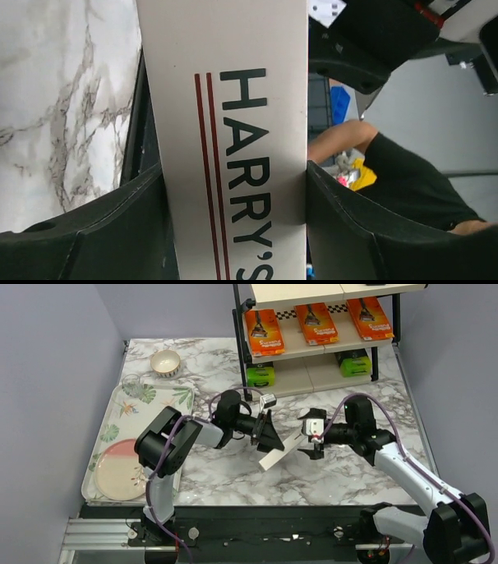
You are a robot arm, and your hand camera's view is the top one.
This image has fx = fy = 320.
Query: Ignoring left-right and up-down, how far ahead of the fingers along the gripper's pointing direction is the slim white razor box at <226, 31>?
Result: 0.7 centimetres.
